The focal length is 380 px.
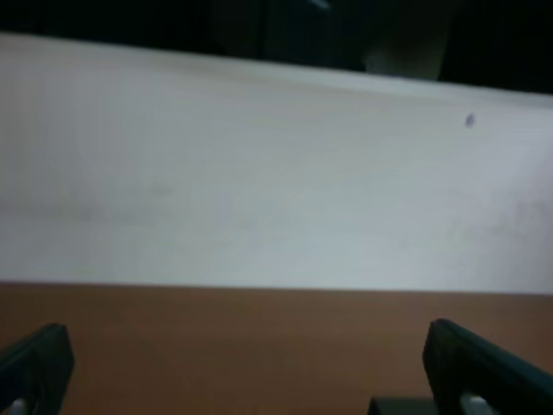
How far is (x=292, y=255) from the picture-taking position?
69.0cm

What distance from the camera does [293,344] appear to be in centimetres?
54.1

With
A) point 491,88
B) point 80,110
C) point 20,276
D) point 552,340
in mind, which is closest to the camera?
point 80,110

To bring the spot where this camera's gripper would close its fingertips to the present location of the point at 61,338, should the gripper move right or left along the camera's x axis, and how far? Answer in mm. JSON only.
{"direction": "left", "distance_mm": 46}

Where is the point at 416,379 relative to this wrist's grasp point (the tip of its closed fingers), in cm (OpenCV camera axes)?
(19.1, 19.4, 40.8)

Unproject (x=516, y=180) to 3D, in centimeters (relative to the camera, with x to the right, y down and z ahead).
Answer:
(45.7, -5.2, 73.9)

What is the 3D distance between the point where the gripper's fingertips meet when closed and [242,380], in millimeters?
402

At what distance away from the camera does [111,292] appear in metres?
0.607

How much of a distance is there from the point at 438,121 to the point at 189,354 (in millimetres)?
560

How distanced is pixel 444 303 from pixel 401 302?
3.44 inches

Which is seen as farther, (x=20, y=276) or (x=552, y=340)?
(x=552, y=340)

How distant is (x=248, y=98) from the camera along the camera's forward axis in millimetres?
597

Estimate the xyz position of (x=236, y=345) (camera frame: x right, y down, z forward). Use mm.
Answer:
(-56, 193, 520)

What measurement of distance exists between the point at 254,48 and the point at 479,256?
1.947 ft

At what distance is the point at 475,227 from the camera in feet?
2.470

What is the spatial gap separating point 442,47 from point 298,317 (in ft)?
1.737

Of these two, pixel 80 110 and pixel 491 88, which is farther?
pixel 491 88

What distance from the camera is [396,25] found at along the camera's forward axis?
0.646 metres

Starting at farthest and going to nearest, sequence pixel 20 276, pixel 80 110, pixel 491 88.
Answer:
pixel 491 88 > pixel 20 276 > pixel 80 110

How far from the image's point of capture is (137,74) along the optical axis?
21.77 inches

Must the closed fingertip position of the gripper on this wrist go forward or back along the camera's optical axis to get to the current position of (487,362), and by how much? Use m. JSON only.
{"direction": "back", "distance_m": 0.021}

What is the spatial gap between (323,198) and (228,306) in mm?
247

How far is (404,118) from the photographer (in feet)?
2.169

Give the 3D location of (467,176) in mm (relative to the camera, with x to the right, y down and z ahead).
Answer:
(353, -57, 717)

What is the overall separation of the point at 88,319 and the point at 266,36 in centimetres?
51.6

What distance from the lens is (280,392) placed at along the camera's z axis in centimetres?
44.3

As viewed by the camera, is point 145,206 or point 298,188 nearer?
point 145,206
